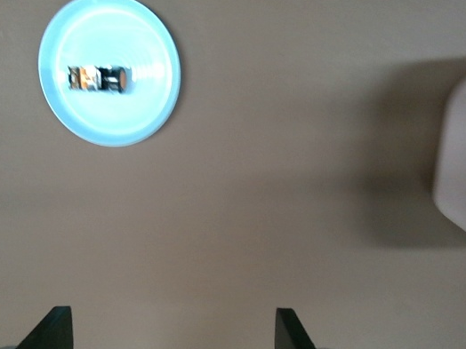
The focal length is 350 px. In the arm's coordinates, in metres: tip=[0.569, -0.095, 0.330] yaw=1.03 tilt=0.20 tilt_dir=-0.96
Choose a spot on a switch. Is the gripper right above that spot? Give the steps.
Switch: pixel (96, 77)
Going straight down, the gripper lands at: (207, 176)
Gap right in the picture: about -0.134 m
Gap up in the picture: about 0.133 m
Picture right, in the arm's axes = (cos(yaw), sin(yaw)) = (cos(1.03), sin(1.03)) = (0.515, 0.857)
Picture up, in the arm's axes = (-sin(yaw), cos(yaw)) = (-0.857, 0.515)
Move = gap right * picture right + gap up * picture up = -0.134 * (0.515, 0.857) + 0.133 * (-0.857, 0.515) = (-0.183, -0.046) m
Goal = tip + move = (0.569, -0.095) + (-0.183, -0.046) = (0.386, -0.141) m
Distance to move = sqrt((-0.183)^2 + (-0.046)^2) = 0.189 m
Lined up (within 0.02 m)? 0.189 >= 0.02, so no
